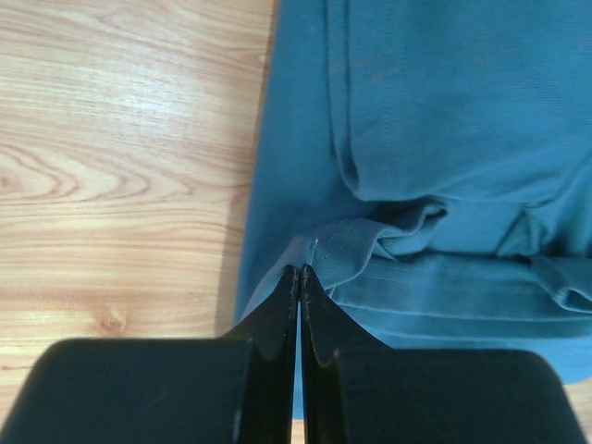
Question: How far back from the lens is pixel (140, 41), in centimeters? Return JSON.
Answer: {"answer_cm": 12.6}

Question: Distance, pixel (318, 43) to pixel (154, 256), in centimeters? Return JSON.
Answer: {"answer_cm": 12.5}

Question: Judging from the image, how far is pixel (266, 285) from pixel (563, 191), in centimeters? Return JSON.
Answer: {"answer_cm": 14.8}

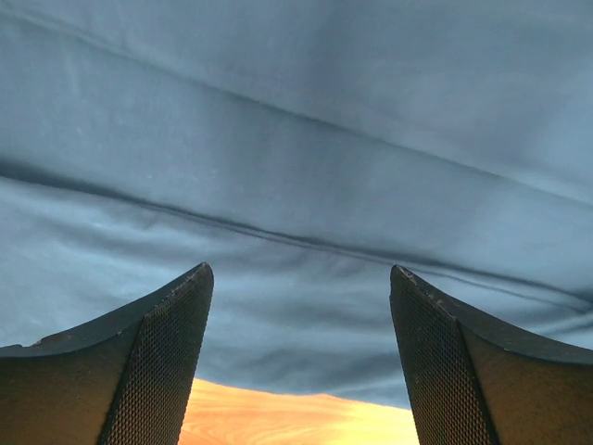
Question: How far back from the lens is pixel (94, 391), in centimeters? Return JSON.
Answer: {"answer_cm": 6.5}

Question: Distance, pixel (11, 316) to pixel (438, 383), in centimeters? Return JSON.
Answer: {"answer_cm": 23.9}

Question: Judging from the image, how far is pixel (468, 149) from pixel (447, 288), in centimeters? Return JSON.
Answer: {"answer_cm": 8.0}

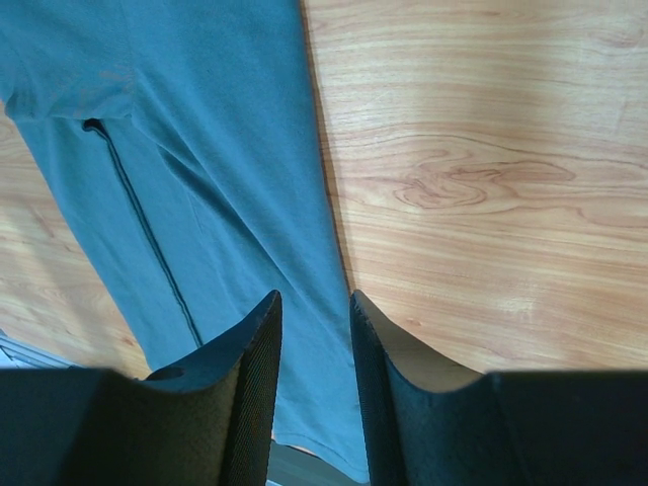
Question: How far back from the lens is pixel (528, 48), in centimeters? Return JSON.
Answer: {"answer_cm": 15.0}

Question: Distance, pixel (548, 166) to pixel (550, 88), in centimeters? Return JSON.
Answer: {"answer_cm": 3.4}

Question: Judging from the image, how far is pixel (528, 48) from pixel (250, 321), in centimeters? Return JSON.
Answer: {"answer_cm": 14.5}

